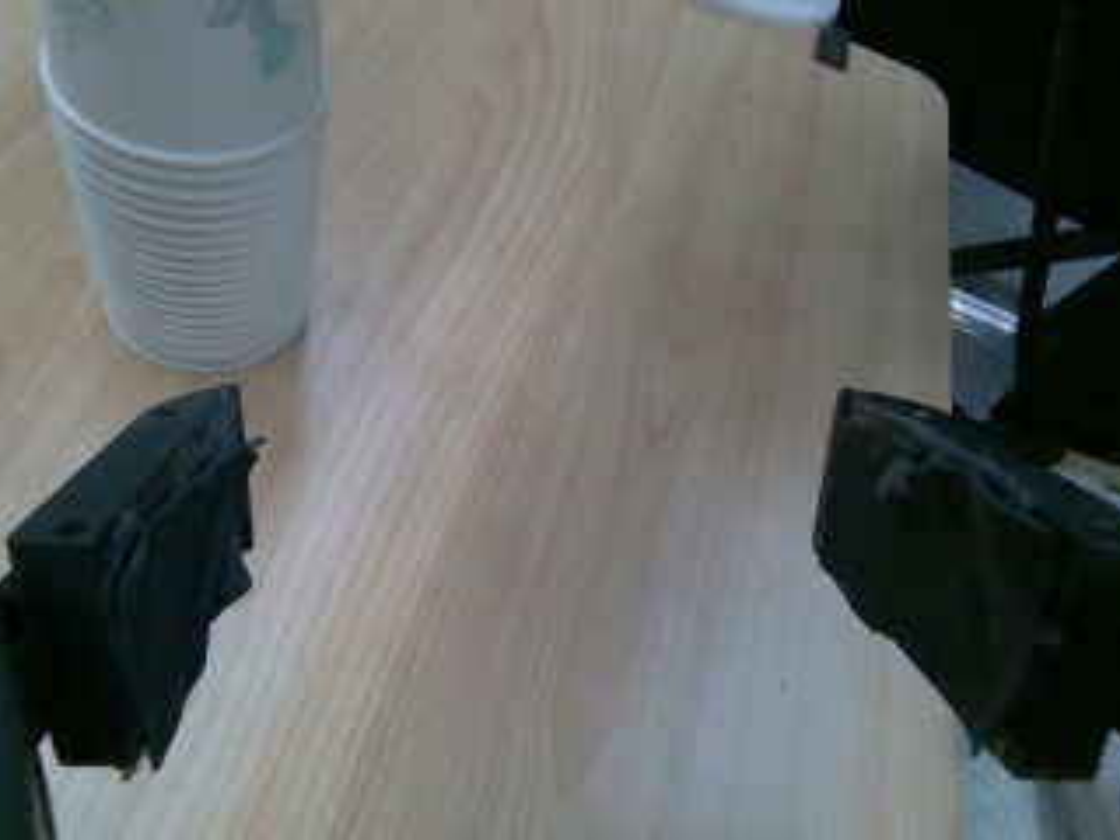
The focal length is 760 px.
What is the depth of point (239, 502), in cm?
9.5
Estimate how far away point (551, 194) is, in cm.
34.6
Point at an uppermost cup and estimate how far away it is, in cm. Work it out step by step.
Pixel: (187, 75)
Edges: (50, 77), (320, 77)
Size in pixels = 320 - 50 = 270 px
Real size ~ 6.3 cm
Depth = focal length * real size / size in pixels = 760 * 6.3 / 270 = 17.7 cm
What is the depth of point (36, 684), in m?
0.069
